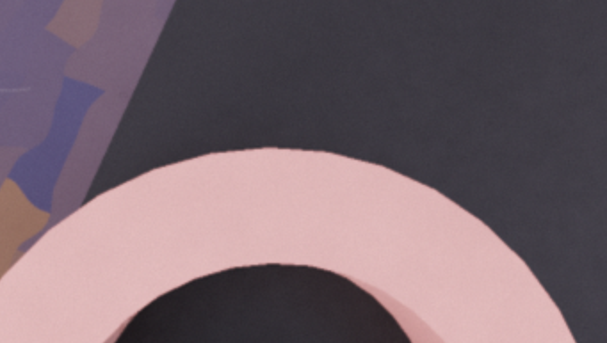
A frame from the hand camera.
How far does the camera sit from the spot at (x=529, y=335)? Around 15.9cm.
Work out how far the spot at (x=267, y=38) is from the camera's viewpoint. Around 20.8cm.
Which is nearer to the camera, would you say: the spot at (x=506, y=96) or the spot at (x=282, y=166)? The spot at (x=282, y=166).
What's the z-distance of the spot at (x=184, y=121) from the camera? Around 20.5cm.
